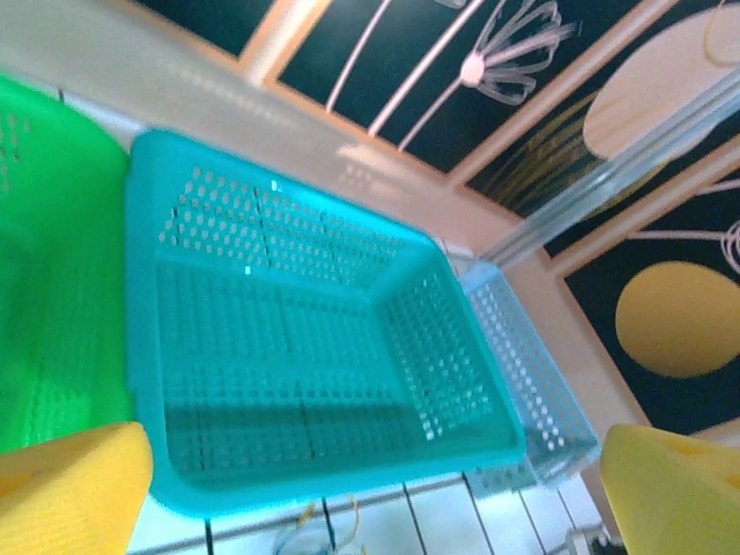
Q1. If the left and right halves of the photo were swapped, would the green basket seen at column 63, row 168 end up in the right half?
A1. Yes.

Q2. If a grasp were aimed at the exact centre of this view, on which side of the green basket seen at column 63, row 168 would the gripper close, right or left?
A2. Right.

